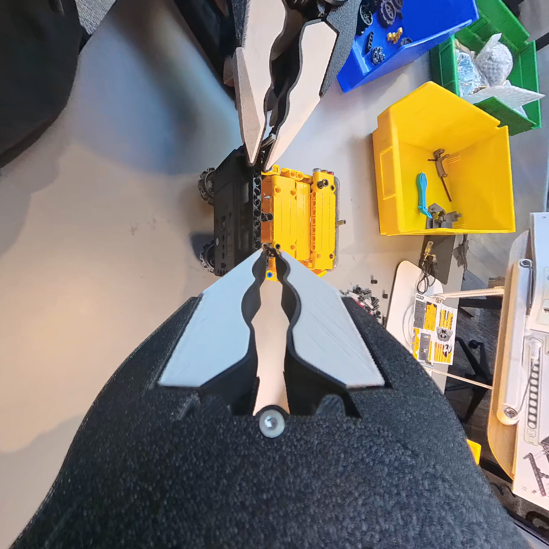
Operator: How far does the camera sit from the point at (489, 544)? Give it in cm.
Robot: 3.7 cm or so.
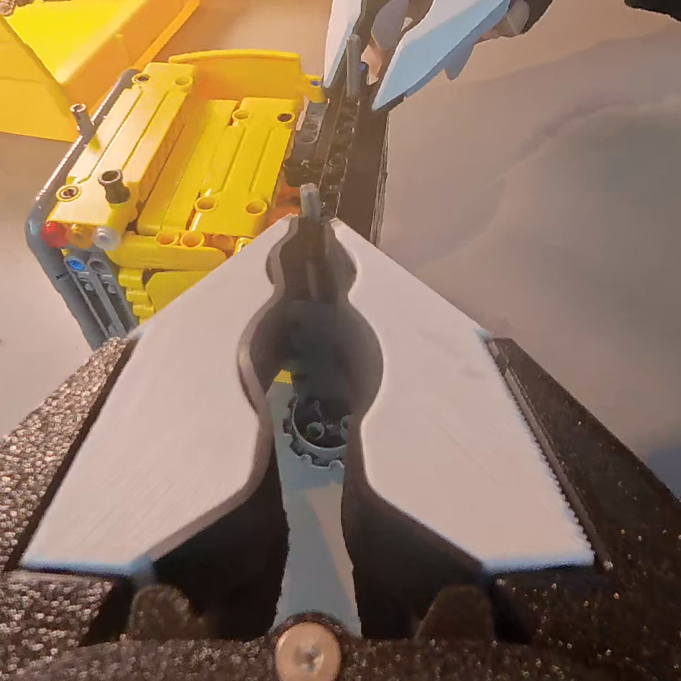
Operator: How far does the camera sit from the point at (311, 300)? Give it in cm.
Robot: 15.2 cm or so.
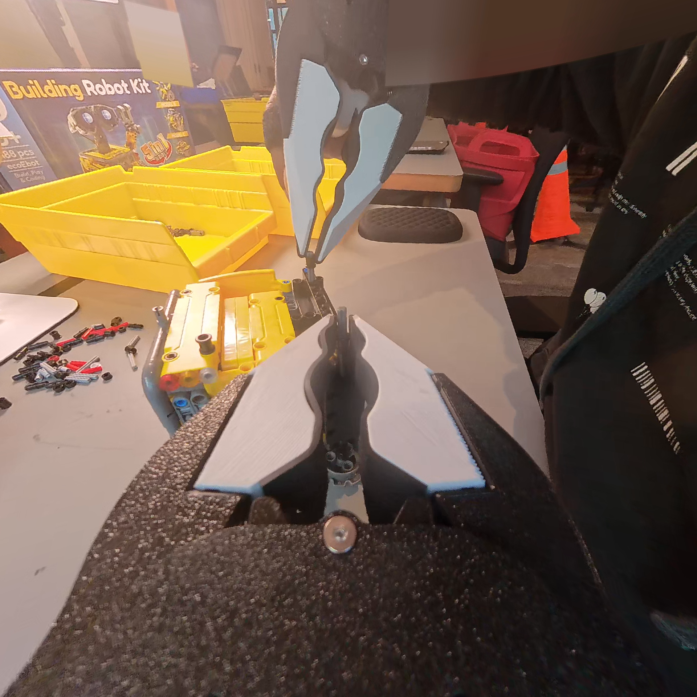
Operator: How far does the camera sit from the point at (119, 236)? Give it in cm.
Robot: 33.5 cm or so.
